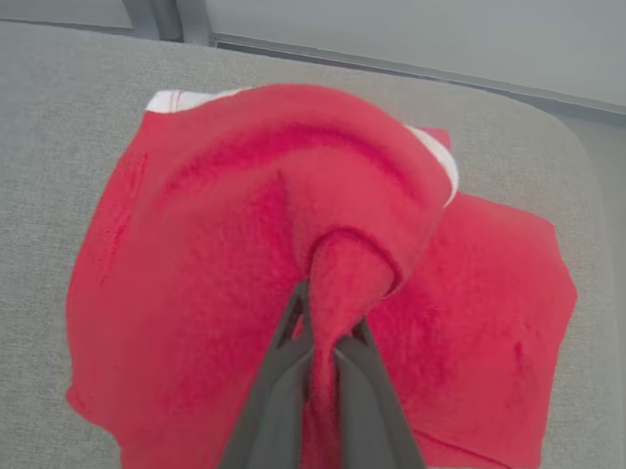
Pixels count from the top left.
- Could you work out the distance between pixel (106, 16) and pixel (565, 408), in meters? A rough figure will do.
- A straight line from pixel (106, 16) to pixel (565, 408) would be 0.70 m long.
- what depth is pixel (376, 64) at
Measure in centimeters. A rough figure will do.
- Pixel (376, 64) has a depth from the camera of 59 cm.
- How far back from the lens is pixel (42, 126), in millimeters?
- Measured from the camera, pixel (42, 126) is 257 mm away.
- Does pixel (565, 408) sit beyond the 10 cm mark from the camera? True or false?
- true
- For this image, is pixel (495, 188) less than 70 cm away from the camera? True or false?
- true
